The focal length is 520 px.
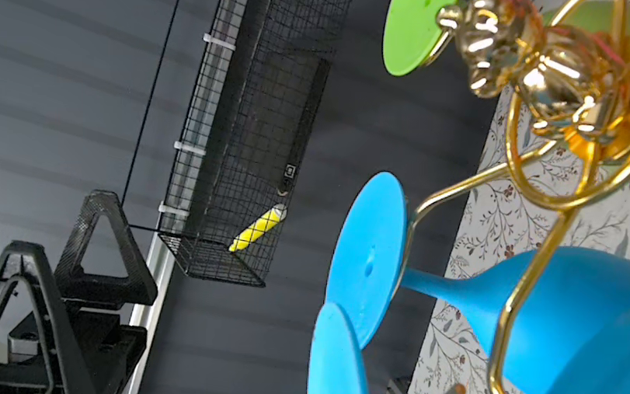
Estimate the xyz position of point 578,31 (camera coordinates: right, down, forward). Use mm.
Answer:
(68, -40, 129)

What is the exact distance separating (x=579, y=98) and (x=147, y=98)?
0.601 m

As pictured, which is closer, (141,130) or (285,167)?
(285,167)

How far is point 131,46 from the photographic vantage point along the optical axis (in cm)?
65.0

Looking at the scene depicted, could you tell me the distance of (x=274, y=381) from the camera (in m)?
0.756

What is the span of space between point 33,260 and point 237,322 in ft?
1.615

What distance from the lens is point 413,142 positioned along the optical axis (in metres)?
0.751

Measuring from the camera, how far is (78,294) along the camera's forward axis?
37.0 cm

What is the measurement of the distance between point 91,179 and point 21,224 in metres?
0.088

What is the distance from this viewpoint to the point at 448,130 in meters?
0.761

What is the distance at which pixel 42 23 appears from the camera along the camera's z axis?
62.6 centimetres

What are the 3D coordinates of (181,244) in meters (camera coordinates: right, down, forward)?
(-0.161, 0.056, 0.673)

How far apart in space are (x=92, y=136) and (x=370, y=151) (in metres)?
0.347

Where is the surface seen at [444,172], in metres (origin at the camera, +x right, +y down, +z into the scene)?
(0.198, -0.033, 0.769)

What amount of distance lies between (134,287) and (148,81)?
35.4 centimetres

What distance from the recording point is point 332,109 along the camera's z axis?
71.6 centimetres

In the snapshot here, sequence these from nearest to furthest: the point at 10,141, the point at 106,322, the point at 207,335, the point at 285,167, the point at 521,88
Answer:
the point at 521,88
the point at 106,322
the point at 285,167
the point at 10,141
the point at 207,335

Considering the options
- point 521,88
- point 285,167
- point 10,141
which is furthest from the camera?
point 10,141

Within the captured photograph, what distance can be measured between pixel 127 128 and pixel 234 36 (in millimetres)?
164

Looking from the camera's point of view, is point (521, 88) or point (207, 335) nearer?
point (521, 88)

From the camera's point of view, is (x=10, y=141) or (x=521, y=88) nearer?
(x=521, y=88)

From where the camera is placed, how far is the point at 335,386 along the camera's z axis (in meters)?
0.120

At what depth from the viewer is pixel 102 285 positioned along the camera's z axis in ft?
1.210
